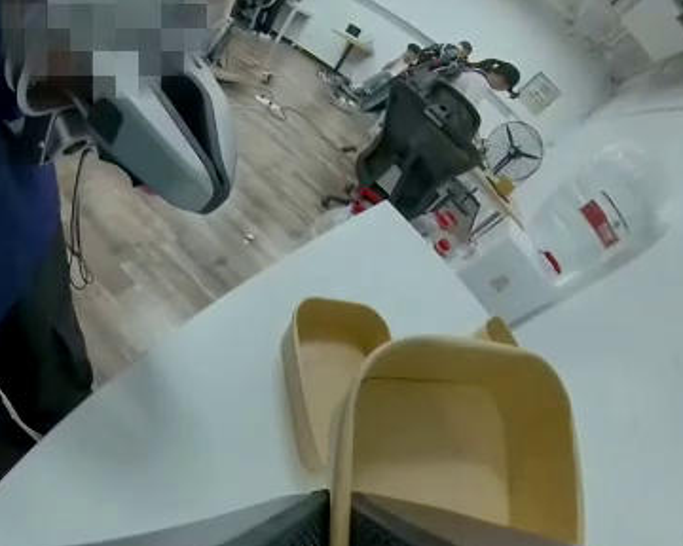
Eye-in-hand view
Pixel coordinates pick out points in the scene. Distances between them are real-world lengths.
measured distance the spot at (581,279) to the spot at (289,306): 1.065m
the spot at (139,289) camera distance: 0.977m
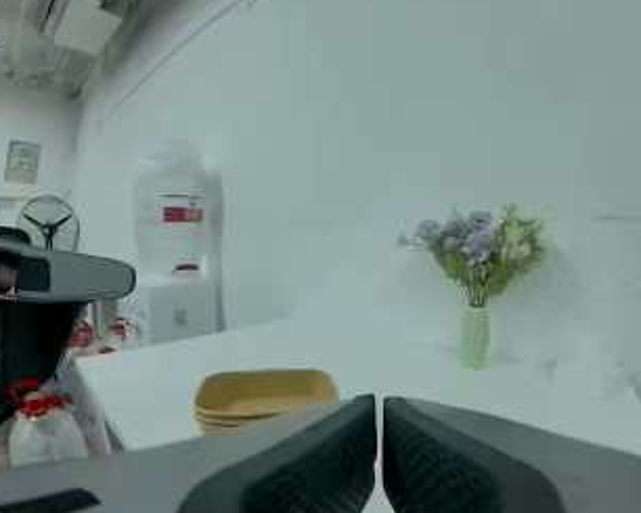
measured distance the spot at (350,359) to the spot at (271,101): 0.964m
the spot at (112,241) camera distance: 2.501m
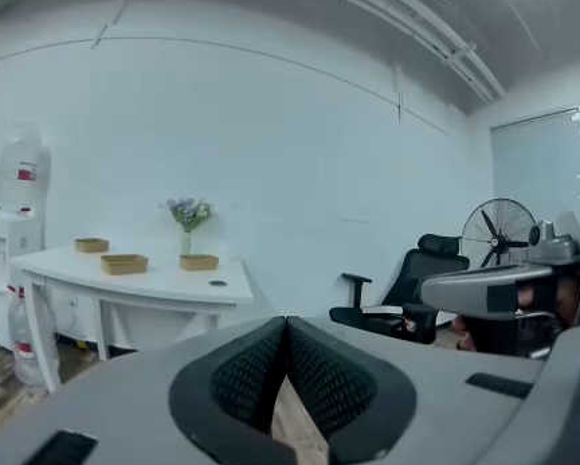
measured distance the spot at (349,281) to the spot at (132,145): 1.759m
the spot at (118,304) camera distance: 1.003m
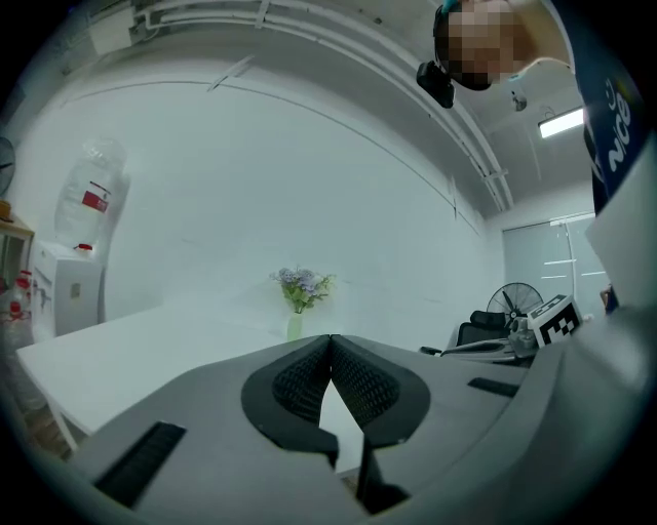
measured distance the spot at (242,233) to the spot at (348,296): 0.628m
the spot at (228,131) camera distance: 0.645m
